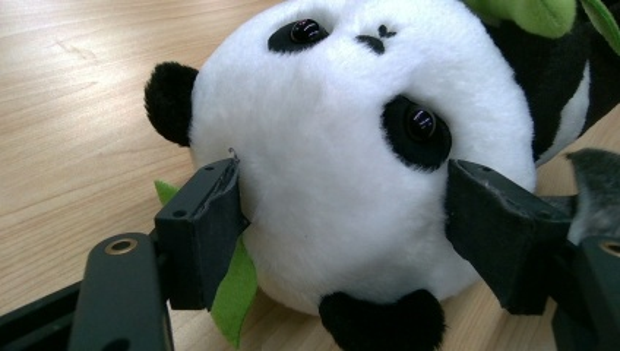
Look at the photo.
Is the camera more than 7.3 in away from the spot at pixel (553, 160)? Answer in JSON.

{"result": true}

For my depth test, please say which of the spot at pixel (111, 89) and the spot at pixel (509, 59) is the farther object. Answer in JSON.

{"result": "spot at pixel (111, 89)"}

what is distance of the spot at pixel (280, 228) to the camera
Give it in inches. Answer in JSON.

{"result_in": 4.3}

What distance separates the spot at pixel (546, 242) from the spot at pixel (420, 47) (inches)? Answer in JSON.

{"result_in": 2.6}

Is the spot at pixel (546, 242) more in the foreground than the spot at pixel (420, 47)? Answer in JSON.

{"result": true}

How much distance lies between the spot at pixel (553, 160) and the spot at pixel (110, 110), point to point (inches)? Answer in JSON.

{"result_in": 12.8}

